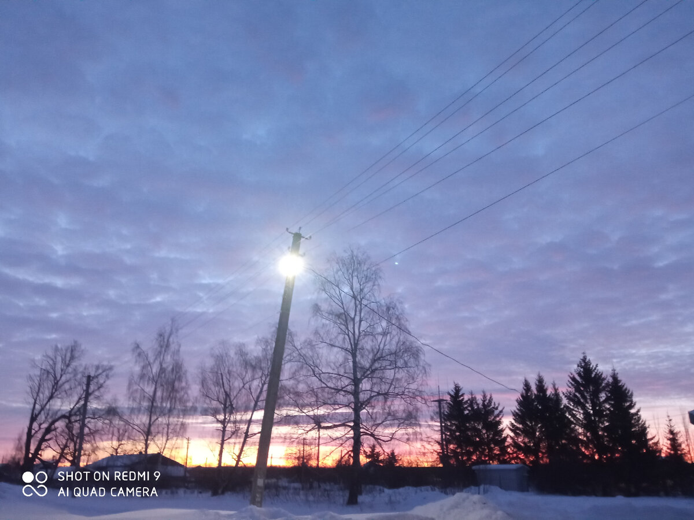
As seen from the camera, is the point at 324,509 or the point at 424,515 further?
the point at 324,509

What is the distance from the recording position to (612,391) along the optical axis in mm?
39344

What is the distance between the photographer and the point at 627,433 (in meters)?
36.0

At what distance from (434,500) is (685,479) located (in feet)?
55.0

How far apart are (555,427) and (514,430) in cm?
424

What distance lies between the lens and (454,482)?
33594mm

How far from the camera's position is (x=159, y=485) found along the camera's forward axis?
129ft

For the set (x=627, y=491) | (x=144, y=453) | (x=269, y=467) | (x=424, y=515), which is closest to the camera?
(x=424, y=515)

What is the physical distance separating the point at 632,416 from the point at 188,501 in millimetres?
33675

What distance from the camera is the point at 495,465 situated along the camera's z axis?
33.8m

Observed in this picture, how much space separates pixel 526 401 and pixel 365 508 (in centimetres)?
2591

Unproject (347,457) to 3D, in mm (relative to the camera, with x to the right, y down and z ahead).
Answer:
(16, 10944, 26750)

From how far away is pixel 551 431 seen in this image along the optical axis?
43188mm

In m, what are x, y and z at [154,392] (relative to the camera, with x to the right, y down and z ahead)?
(-15.88, 10.92, 39.88)

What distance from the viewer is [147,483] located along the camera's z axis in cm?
3847

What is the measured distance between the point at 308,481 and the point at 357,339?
12.9 metres

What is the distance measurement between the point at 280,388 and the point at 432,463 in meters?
18.4

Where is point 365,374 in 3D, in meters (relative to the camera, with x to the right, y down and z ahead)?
(1.06, 6.45, 27.11)

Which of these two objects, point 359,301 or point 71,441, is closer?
point 359,301

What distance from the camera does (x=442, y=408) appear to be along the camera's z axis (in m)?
46.7

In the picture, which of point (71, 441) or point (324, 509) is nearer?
point (324, 509)

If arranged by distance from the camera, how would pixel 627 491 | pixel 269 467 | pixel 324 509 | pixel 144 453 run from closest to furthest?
pixel 324 509
pixel 627 491
pixel 144 453
pixel 269 467

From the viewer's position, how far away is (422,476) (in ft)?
119
